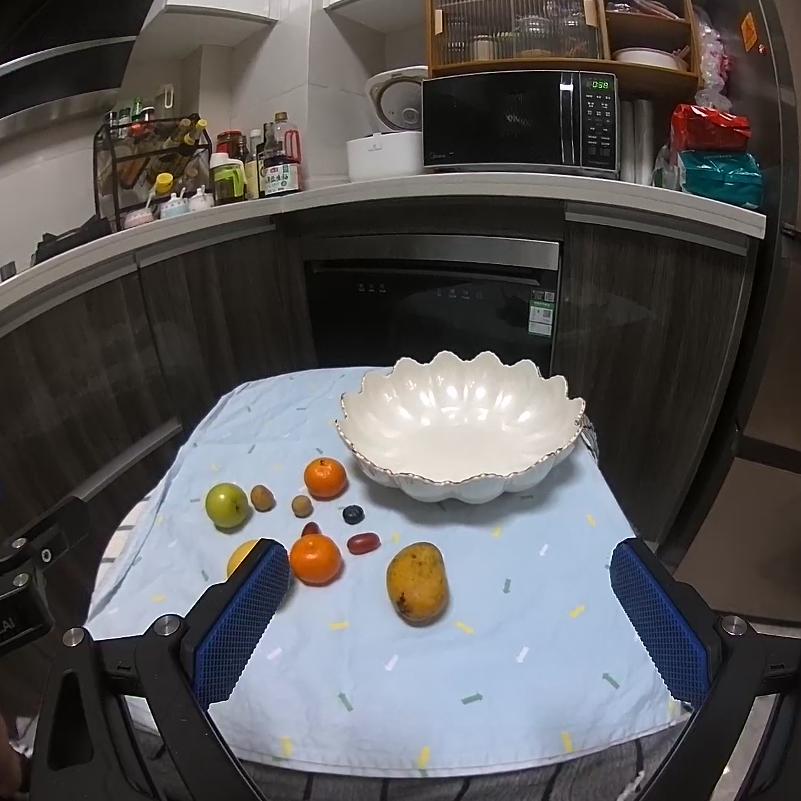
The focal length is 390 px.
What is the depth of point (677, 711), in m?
0.192
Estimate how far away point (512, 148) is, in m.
0.670
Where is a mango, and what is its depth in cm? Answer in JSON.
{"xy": [417, 582], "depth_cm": 28.0}
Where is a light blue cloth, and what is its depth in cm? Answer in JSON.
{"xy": [508, 676], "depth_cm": 23.9}
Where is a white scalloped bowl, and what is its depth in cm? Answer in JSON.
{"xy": [463, 428], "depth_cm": 51.3}
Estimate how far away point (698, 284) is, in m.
0.510
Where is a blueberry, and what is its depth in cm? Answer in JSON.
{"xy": [353, 514], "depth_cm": 37.7}
